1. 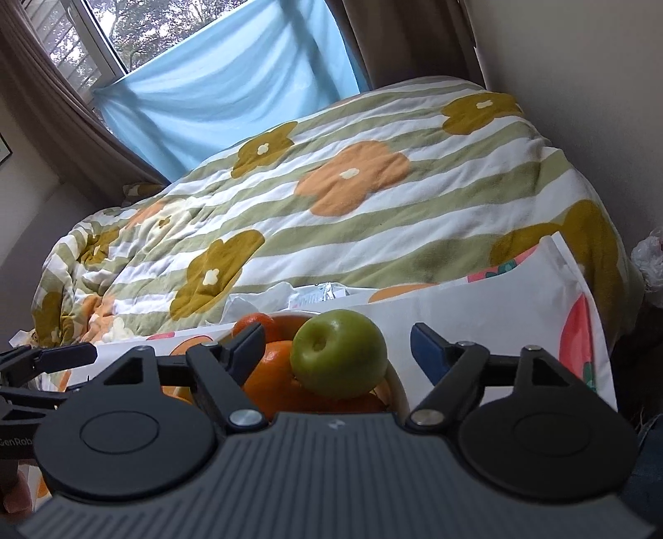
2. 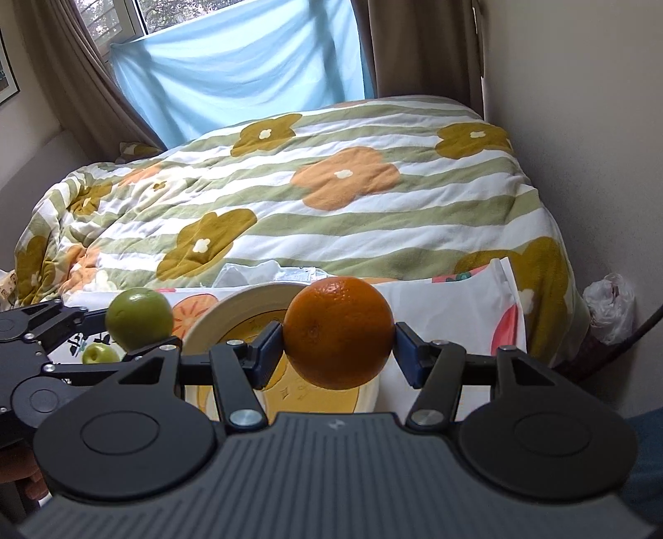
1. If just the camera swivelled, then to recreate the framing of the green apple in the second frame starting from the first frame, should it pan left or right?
Right.
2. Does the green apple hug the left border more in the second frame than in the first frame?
Yes.
